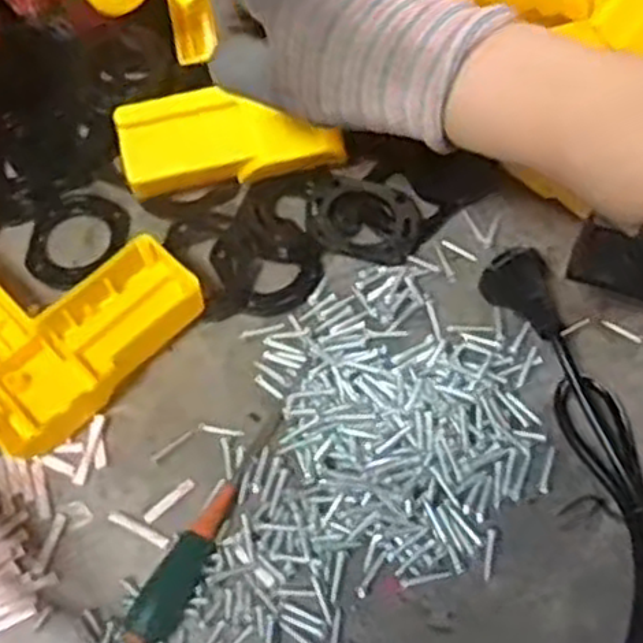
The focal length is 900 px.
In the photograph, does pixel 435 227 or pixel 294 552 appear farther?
pixel 435 227

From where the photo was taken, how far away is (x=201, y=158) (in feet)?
1.525

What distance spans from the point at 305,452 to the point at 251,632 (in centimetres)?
8.3

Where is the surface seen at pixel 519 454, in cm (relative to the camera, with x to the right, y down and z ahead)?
(9.0, 6.1, 40.8)

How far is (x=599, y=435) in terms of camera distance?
0.400 meters

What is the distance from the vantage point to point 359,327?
44.2 cm

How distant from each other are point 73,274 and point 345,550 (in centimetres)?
20.7

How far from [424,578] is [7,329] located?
228 millimetres

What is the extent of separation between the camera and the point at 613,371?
1.414ft

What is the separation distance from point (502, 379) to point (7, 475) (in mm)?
235

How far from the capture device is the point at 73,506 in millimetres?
405

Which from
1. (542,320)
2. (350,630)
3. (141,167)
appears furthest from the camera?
(141,167)

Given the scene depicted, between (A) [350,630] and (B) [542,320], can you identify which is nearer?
(A) [350,630]

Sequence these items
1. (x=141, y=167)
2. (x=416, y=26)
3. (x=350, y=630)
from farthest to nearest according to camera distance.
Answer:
1. (x=141, y=167)
2. (x=350, y=630)
3. (x=416, y=26)

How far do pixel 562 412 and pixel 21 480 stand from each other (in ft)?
0.823

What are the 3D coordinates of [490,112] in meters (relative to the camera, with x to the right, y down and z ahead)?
(0.061, -0.075, 0.324)

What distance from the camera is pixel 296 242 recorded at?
1.537 feet

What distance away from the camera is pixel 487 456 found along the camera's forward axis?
1.332 feet

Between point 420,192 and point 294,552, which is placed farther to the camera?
point 420,192

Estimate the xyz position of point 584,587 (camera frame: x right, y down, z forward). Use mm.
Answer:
(114, 115, 385)

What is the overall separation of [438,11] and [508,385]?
17.7 centimetres

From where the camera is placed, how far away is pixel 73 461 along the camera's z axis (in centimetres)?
41.4

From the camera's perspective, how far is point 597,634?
14.79 inches
